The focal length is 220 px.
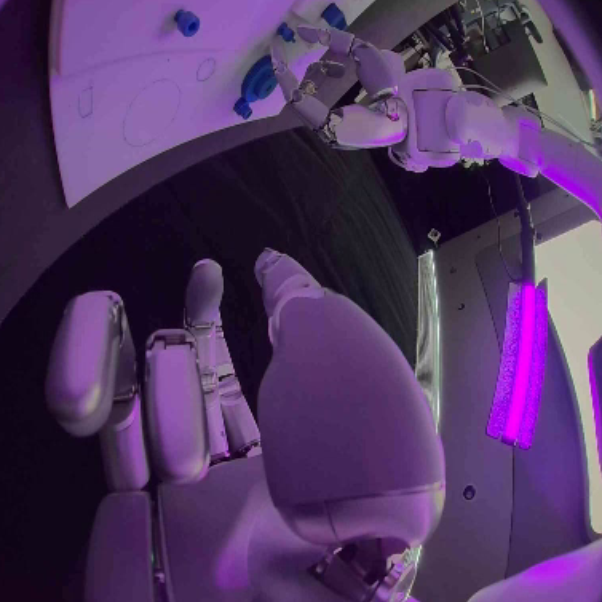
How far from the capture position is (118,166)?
0.511ft

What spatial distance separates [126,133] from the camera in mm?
137

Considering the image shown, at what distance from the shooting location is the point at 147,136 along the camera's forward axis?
0.166m

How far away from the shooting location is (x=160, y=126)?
0.173 meters

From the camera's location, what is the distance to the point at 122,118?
0.120 m
